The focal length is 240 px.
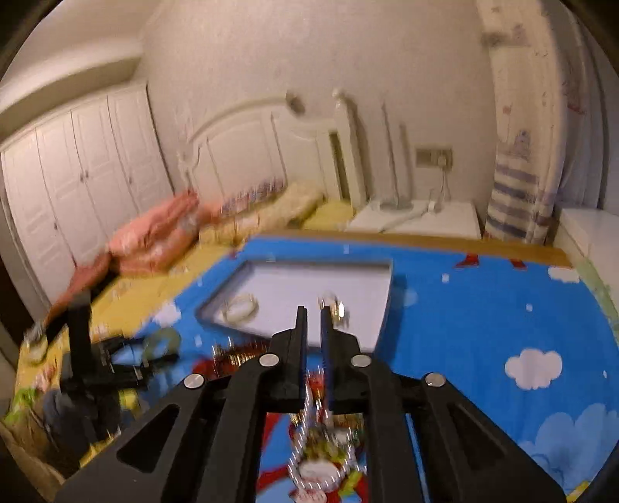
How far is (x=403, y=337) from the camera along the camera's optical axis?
27.2 cm

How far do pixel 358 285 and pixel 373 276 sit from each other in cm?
3.0

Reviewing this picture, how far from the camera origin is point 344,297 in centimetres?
36.1

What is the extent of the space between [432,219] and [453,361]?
0.73 m

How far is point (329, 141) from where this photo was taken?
41.86 inches

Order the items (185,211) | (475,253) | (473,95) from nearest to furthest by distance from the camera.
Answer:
(475,253)
(473,95)
(185,211)

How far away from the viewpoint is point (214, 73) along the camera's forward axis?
117.5 cm

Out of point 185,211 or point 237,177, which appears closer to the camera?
point 185,211

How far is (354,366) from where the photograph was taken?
0.245ft

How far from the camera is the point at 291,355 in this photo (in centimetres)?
8.4

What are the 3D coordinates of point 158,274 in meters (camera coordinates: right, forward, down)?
(-0.758, 1.010, 0.093)

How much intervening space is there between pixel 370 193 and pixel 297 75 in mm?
744

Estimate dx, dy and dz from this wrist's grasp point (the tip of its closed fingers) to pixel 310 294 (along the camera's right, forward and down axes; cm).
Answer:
(-0.1, 25.5, 2.6)

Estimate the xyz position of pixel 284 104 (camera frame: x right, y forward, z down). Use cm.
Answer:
(-13.8, 105.5, -78.6)

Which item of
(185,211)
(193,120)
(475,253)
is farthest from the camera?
(193,120)

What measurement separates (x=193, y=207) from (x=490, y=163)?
61.25 inches

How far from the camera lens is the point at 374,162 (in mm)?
1064

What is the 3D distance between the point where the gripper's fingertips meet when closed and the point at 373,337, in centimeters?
18.4

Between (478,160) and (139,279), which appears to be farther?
(139,279)

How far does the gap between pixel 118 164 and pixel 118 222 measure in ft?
1.81

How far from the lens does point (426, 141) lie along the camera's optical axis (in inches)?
34.66

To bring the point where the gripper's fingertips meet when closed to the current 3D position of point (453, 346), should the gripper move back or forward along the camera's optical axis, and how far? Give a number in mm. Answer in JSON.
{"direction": "forward", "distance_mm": 105}

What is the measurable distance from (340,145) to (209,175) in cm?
108.9

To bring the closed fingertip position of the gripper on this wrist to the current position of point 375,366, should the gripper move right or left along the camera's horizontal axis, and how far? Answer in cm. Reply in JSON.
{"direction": "right", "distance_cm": 2.1}

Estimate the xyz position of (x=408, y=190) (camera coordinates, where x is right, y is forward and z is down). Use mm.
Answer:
(465, 1048, -311)

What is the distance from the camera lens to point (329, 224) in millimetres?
1023

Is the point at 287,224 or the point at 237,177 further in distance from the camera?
the point at 237,177
